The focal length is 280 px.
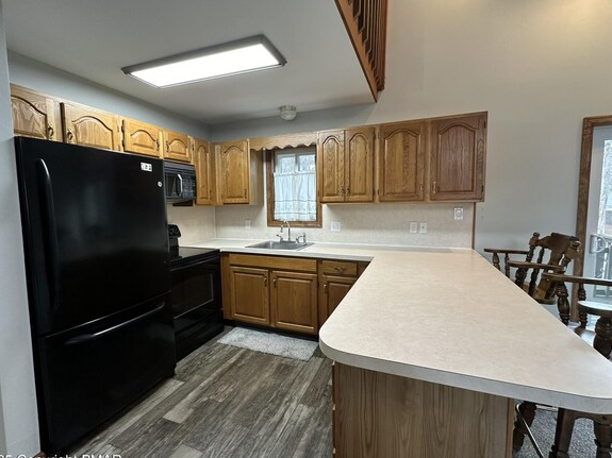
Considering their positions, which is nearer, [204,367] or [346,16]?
[346,16]

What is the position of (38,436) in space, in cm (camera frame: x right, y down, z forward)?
(-140, 109, 151)

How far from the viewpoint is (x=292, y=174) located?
342 cm

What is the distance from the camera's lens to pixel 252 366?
2.42 meters

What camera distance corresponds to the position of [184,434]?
1.71m

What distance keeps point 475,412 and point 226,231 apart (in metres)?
3.43

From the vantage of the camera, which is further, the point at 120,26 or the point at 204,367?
the point at 204,367

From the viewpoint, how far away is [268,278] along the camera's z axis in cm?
291

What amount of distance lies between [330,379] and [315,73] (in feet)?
7.99

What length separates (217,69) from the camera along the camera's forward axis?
216 centimetres

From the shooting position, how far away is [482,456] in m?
0.84

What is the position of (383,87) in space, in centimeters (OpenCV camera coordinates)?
(81, -148, 295)

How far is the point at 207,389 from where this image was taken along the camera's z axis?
6.94 ft

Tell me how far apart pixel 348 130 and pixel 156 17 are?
1714 mm

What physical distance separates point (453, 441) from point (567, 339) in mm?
491

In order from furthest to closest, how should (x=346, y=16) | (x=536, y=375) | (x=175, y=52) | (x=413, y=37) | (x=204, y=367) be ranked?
(x=413, y=37)
(x=204, y=367)
(x=175, y=52)
(x=346, y=16)
(x=536, y=375)

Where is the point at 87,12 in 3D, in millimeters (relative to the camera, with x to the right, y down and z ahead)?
(-1180, -1177, 1547)

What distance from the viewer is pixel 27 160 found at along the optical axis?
1.40m

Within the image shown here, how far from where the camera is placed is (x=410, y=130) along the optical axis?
8.37ft

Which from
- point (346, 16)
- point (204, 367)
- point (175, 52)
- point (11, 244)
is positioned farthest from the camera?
point (204, 367)

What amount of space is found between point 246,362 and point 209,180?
6.63 ft

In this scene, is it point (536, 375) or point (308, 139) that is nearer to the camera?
point (536, 375)

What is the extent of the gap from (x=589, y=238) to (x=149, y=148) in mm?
4158
